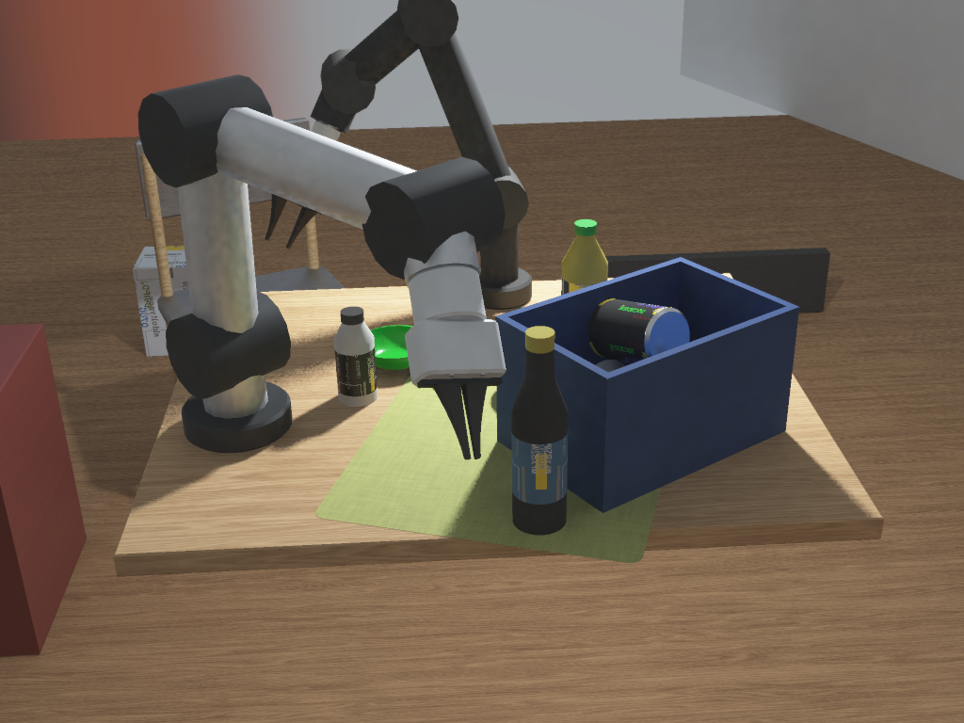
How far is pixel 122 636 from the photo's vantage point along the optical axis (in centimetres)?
252.8

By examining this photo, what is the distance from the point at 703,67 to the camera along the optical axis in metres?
6.57

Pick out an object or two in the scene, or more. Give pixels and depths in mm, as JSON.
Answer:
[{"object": "can", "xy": [635, 329], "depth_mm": 1411}]

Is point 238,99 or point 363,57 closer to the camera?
point 238,99

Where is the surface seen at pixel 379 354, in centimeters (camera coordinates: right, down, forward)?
(-14.5, -1.0, 170.2)

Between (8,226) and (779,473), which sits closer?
(779,473)

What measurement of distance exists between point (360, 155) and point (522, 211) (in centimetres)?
53.8

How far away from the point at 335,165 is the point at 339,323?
22.20 inches

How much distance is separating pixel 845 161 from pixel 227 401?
439.9 cm

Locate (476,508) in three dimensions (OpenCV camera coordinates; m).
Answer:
(-0.006, 0.167, 1.359)

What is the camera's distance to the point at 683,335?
1430 millimetres

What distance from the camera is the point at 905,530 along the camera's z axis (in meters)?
2.82

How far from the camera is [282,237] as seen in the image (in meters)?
4.60

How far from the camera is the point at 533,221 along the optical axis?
4710 millimetres

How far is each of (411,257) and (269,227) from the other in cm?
58.8

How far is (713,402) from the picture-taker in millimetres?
1392

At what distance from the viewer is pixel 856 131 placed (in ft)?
18.33

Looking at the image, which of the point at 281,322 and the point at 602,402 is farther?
the point at 281,322
